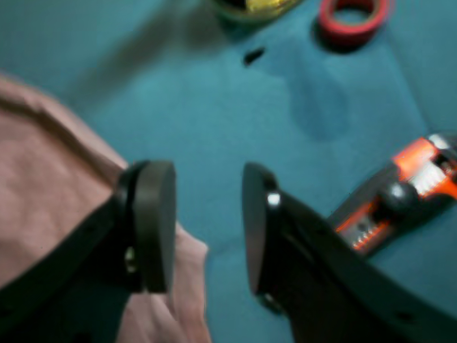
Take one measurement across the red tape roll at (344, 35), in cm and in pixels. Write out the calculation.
Real size ~ 4.6 cm
Edges: (318, 20), (384, 20)
Size in pixels = 384 - 318 = 66 px
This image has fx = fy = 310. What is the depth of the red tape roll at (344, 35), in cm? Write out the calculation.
Distance from the camera = focal length * real size / size in pixels = 310 * 4.6 / 66 = 21.6 cm
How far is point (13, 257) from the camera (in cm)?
25.9
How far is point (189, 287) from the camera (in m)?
0.221
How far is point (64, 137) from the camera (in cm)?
27.1
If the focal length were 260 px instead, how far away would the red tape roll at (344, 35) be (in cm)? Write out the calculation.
Distance from the camera = focal length * real size / size in pixels = 260 * 4.6 / 66 = 18.1 cm
